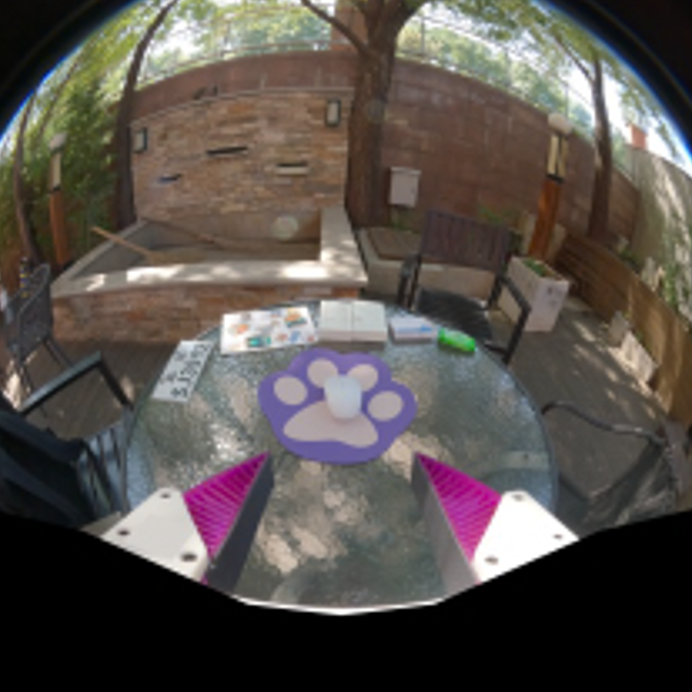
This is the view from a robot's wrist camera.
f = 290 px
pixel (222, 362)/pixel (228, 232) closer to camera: pixel (222, 362)
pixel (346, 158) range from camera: 2.6m
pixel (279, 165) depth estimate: 2.6m
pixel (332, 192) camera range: 2.9m
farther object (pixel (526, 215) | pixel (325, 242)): pixel (526, 215)
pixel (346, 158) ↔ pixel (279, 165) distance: 0.7m
